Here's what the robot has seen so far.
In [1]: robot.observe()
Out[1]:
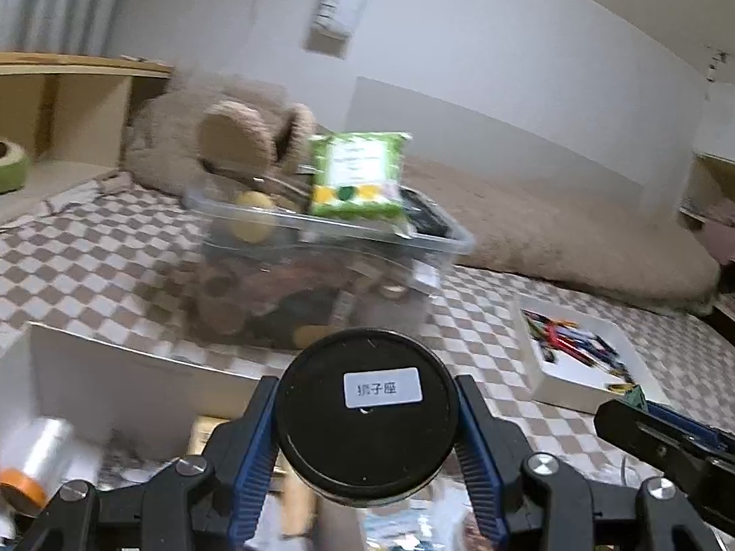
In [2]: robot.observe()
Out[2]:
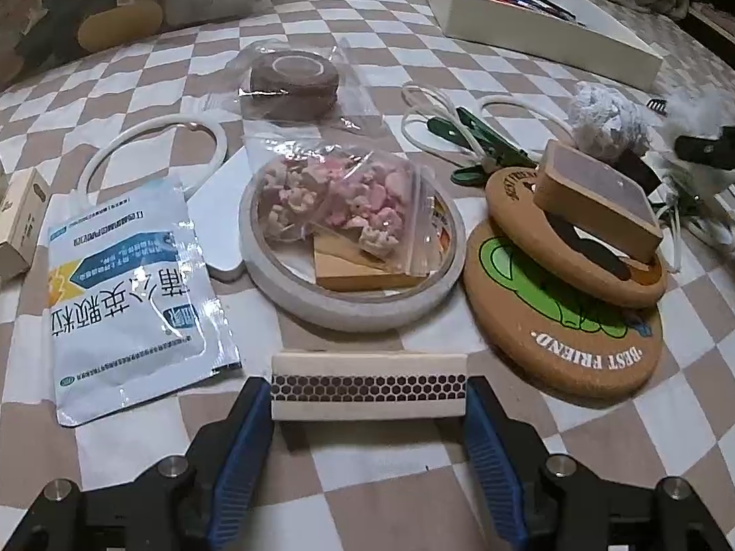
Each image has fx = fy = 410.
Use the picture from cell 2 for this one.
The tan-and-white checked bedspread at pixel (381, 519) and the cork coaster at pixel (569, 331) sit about 9.1 cm from each other.
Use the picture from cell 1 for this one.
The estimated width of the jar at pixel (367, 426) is 4.7 cm.
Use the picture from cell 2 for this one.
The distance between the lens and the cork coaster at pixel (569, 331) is 13.5 cm.
